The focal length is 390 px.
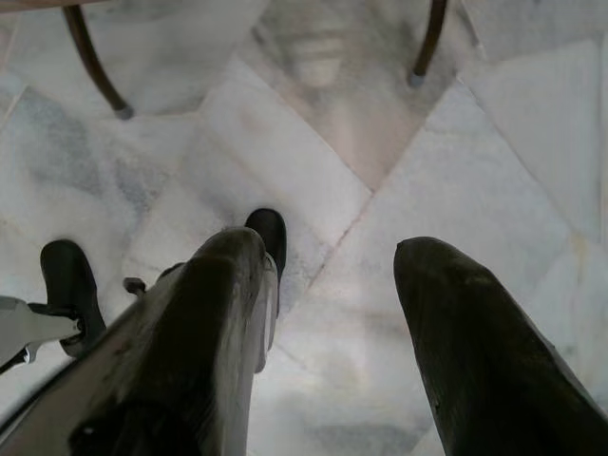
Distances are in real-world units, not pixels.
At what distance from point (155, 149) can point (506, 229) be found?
60.0 cm

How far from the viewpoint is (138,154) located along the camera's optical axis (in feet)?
1.999

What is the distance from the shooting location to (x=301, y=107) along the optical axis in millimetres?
611

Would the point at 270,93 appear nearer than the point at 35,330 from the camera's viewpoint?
No

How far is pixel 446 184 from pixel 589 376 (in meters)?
0.434

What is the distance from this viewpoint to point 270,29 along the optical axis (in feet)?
1.968

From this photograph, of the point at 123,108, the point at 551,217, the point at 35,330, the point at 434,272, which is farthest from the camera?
the point at 551,217

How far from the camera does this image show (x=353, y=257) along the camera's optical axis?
0.632 metres

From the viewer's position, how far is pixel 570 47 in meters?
0.617

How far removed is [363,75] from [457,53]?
0.158 metres

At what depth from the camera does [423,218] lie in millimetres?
630

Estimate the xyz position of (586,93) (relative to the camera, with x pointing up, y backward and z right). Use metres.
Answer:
(0.213, -0.624, 0.467)

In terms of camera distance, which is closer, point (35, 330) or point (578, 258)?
point (35, 330)

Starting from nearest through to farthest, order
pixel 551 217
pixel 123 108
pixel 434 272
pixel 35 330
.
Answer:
1. pixel 434 272
2. pixel 35 330
3. pixel 123 108
4. pixel 551 217

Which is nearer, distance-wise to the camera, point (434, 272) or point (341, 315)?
point (434, 272)

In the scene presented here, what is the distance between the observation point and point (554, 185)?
25.02 inches

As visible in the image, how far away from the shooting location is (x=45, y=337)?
0.514 meters

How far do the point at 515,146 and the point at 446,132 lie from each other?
12.1 centimetres

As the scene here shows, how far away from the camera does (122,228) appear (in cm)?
61.8

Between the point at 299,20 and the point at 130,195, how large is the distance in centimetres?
39.2

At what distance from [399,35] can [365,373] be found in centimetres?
56.4

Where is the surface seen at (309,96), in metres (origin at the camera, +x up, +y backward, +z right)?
(0.202, -0.610, 0.006)

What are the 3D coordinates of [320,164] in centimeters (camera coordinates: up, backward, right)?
(9.3, -61.9, 2.5)
